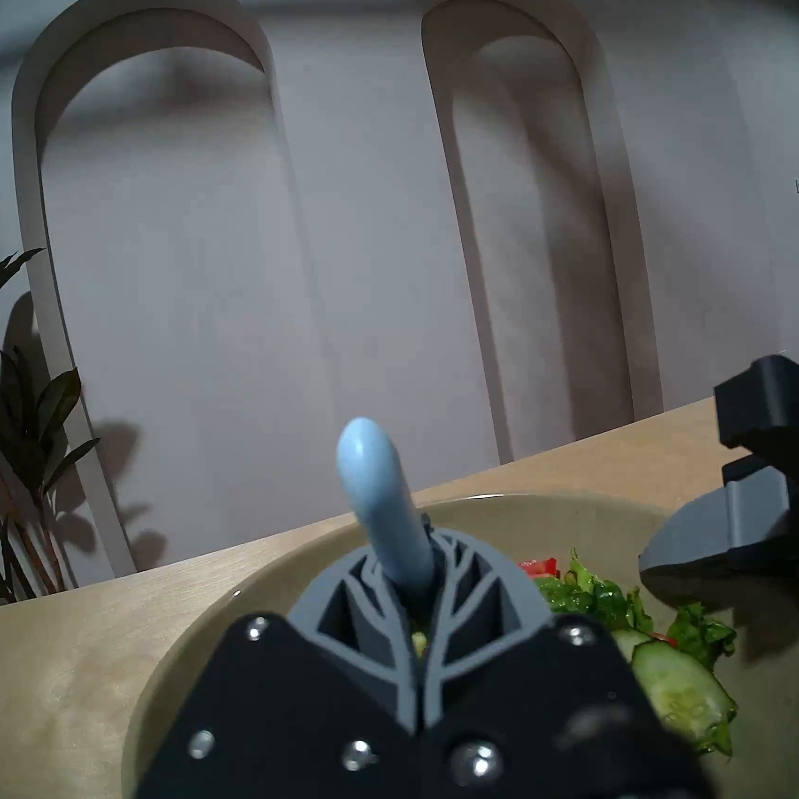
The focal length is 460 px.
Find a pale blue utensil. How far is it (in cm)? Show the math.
Position in the image: (380, 512)
Endpoints: (360, 523), (413, 502)
Apparent span = √((413 - 360)² + (523 - 502)²) = 57 px
True span ≈ 1.1 cm
Distance from the camera = focal length × true span / apparent span = 460 × 1.1 / 57 = 8.9 cm
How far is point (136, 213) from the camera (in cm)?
132.1
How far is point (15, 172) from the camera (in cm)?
103.6
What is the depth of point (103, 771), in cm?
19.6
